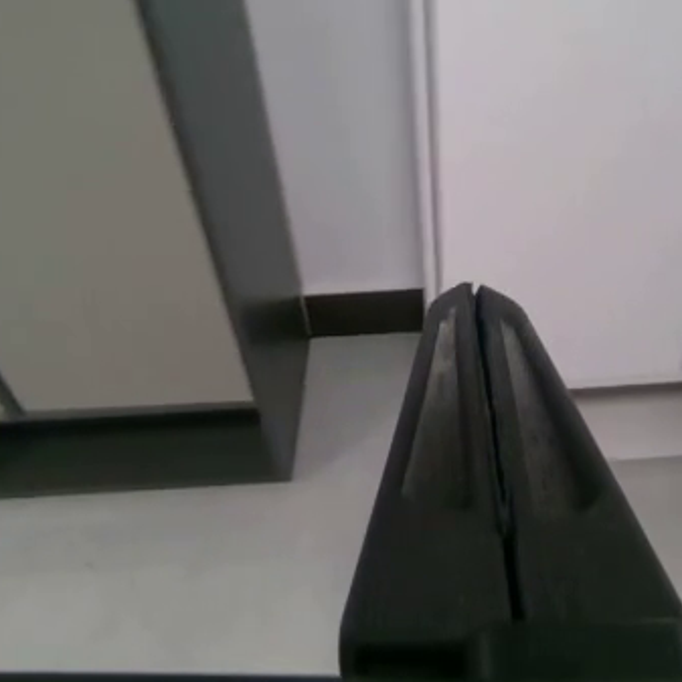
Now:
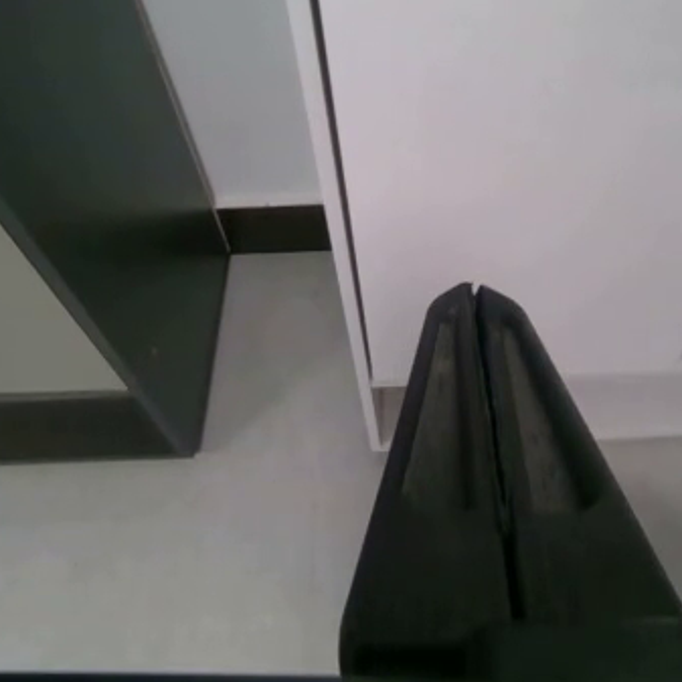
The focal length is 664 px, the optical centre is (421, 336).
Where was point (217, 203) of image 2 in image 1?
[305, 290]
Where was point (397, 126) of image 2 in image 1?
[473, 166]
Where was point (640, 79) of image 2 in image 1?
[623, 130]
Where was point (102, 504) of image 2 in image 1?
[211, 523]
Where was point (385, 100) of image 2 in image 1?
[466, 147]
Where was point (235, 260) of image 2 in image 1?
[314, 342]
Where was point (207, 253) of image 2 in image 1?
[293, 335]
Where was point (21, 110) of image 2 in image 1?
[218, 179]
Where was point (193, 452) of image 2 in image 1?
[288, 478]
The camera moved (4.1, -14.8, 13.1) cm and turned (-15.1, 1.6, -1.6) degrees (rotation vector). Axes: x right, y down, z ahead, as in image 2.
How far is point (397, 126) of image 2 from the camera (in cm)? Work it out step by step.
In image 1: (473, 166)
Lens distortion: small
With the camera's turn undone = (473, 166) rotated by (15.1, -1.6, 1.6) degrees = (467, -37)
Parallax in y = -37 - 126 = -163 px
Pixels from centre = -37 - 336 = -373 px
Depth = (focal length · move down - pixels from centre · move ahead) / parallax = (664 · (-14.8) - (-373) · 13.1) / (-163) = (-9827.2 - (-4886.3)) / (-163) = -4940.9 / (-163) = 30.3 cm
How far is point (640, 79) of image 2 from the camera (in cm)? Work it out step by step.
In image 1: (623, 130)
Lens distortion: small
With the camera's turn undone = (623, 130) rotated by (15.1, -1.6, 1.6) degrees = (636, -75)
Parallax in y = -75 - 79 = -154 px
Pixels from centre = -75 - 336 = -411 px
Depth = (focal length · move down - pixels from centre · move ahead) / parallax = (664 · (-14.8) - (-411) · 13.1) / (-154) = (-9827.2 - (-5384.1)) / (-154) = -4443.1 / (-154) = 28.9 cm
